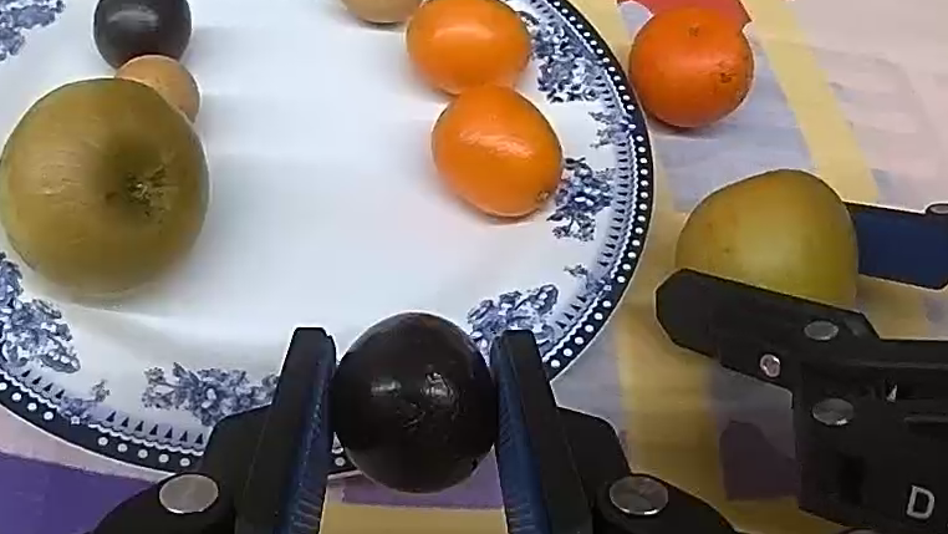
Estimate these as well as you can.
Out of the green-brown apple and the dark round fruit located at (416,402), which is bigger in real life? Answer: the green-brown apple
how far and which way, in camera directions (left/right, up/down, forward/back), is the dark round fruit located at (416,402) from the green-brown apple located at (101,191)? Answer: right 0.062 m, down 0.027 m, back 0.041 m
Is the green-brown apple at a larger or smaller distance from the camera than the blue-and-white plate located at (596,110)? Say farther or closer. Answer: closer
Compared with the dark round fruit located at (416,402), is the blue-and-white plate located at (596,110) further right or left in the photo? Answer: right
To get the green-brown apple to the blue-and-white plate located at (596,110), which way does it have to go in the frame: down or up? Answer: up
